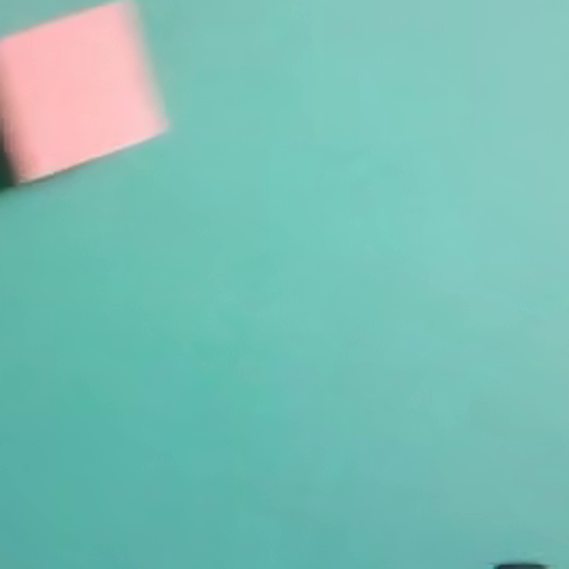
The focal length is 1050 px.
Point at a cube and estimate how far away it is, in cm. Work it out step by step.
Pixel: (74, 99)
Edges: (50, 21), (96, 158)
Apparent span = √((96 − 50)² + (158 − 21)²) = 145 px
True span ≈ 3.1 cm
Distance = focal length × true span / apparent span = 1050 × 3.1 / 145 = 22.4 cm
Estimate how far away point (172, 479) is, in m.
0.28
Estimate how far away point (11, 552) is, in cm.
26.4
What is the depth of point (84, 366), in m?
0.27
